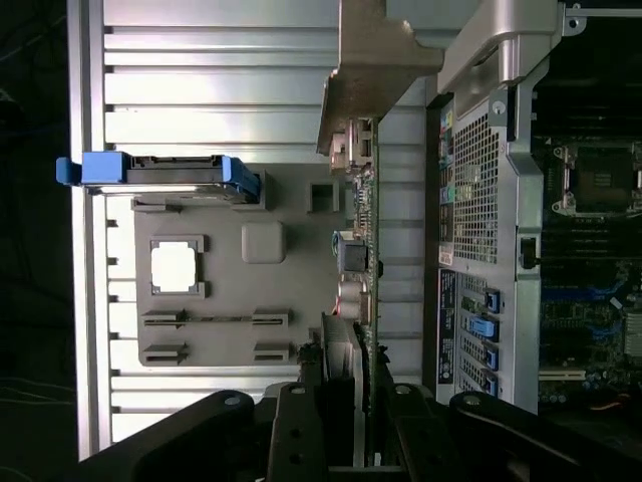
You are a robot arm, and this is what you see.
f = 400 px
Operator: From the viewpoint of this shot, is the point at (393, 374) under 0.78 metres away?
Robot: yes
Operator: Which has the larger depth value, the gpu at (363, 252) or the point at (181, 217)?
Robot: point at (181, 217)
Operator: The point at (67, 191) — depth? Use m. No need to be exact. Digits only.
Robot: 1.26
Operator: How far from the camera would you say the point at (42, 40) is? Use m. No need to be exact. Digits only.
Robot: 1.25
Operator: From this vantage point, how far off is the point at (515, 347)? Use m. No need to be exact. Digits only.
Robot: 0.25
Operator: Estimate the camera's range to the point at (266, 198). Use m. No need to be exact. Digits only.
Robot: 0.37
Operator: From this vantage point, how far off is the point at (72, 378)? Use m. No need to be exact. Digits only.
Robot: 1.28
